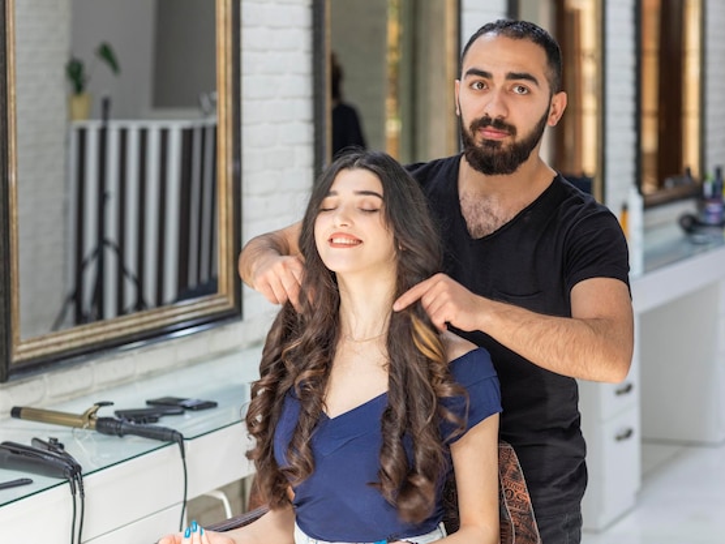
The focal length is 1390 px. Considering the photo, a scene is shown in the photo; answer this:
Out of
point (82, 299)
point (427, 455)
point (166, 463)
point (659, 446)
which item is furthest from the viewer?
point (659, 446)

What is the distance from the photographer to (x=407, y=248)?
207 centimetres

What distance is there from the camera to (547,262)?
2160 mm

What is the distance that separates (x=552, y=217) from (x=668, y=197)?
410 cm

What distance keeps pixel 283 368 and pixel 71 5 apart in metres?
1.16

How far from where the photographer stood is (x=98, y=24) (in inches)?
119

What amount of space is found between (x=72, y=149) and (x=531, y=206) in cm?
119

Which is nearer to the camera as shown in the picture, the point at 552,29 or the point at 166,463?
the point at 166,463

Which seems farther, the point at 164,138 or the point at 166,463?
the point at 164,138

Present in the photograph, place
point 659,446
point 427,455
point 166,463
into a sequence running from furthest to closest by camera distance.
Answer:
point 659,446 > point 166,463 > point 427,455

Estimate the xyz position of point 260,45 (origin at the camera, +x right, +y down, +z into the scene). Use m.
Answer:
(-0.25, -0.55, 3.40)

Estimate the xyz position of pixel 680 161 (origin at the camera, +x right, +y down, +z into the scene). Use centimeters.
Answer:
(146, -51, 639)

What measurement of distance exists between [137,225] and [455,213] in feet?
3.80

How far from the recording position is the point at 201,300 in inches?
128

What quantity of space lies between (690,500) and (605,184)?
56.2 inches

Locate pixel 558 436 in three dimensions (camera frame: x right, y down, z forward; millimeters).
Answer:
(309, 258, 2189)

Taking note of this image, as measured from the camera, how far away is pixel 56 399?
2806 millimetres

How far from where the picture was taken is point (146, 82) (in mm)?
3177

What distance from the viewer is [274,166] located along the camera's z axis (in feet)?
11.5

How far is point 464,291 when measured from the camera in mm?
1925

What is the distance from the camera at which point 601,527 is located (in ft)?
14.0

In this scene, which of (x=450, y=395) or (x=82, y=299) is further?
(x=82, y=299)

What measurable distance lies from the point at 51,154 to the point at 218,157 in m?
0.51
